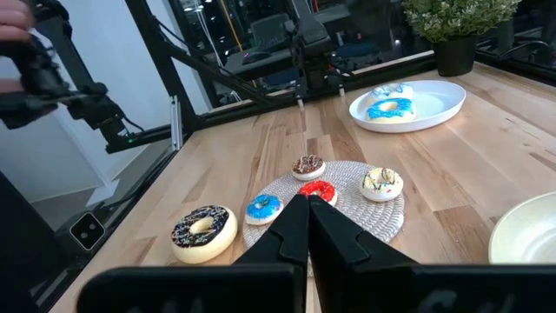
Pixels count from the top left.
Input: Note to self: check how much farther the spot at (439,30) is from the camera than the spot at (529,179).
[1] 39.5 cm
[2] 62.1 cm
[3] 25.2 cm
Output: [3]
Input: From where this photo was taken, how far away is the spot at (72,198)?
[1] 550.0 cm
[2] 2247.6 cm
[3] 1111.9 cm
[4] 272.1 cm
Output: [4]
Input: the spot at (223,263) or the spot at (536,48) nearer to camera
[1] the spot at (223,263)
[2] the spot at (536,48)
Output: [1]
